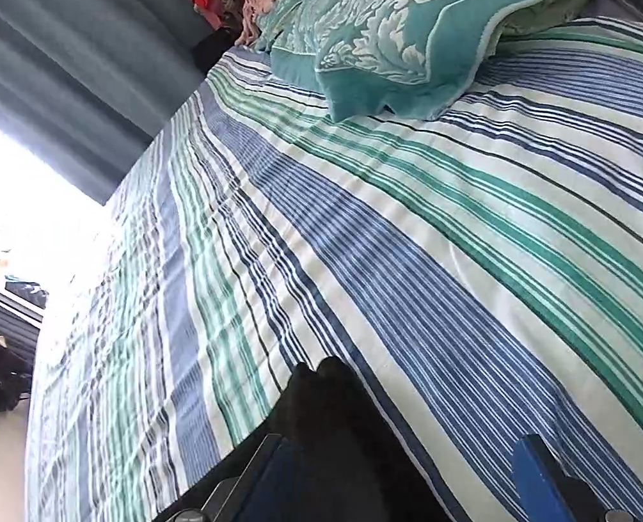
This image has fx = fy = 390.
farther item, the pants located at <328, 505> vs the teal patterned pillow located at <411, 6>: the teal patterned pillow
camera-to-striped sheet located at <521, 281> distance: 7 inches
measured depth of the surface at <368, 492>: 6 inches
range to the surface at <212, 197>: 24 inches
